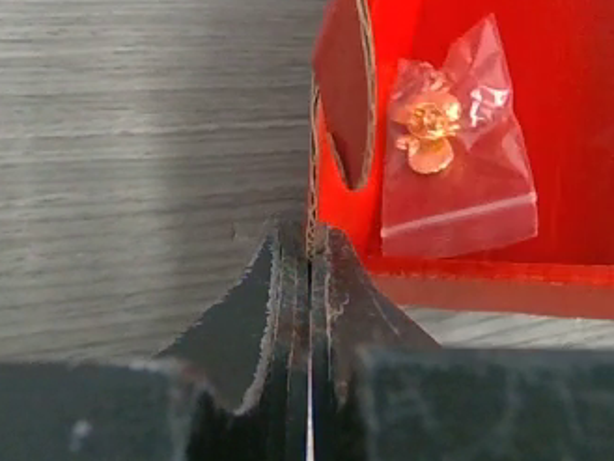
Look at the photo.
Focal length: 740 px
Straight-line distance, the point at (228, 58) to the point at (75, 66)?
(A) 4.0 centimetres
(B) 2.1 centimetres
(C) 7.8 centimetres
(A) 4.0 centimetres
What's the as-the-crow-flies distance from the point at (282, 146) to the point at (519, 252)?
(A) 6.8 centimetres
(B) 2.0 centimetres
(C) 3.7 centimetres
(A) 6.8 centimetres
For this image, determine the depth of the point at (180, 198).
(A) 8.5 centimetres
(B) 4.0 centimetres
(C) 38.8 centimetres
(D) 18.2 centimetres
(D) 18.2 centimetres
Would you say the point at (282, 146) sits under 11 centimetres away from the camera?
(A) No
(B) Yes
(A) No
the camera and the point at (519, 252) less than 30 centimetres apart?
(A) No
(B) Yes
(B) Yes
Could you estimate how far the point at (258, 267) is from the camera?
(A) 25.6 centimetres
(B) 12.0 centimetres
(B) 12.0 centimetres
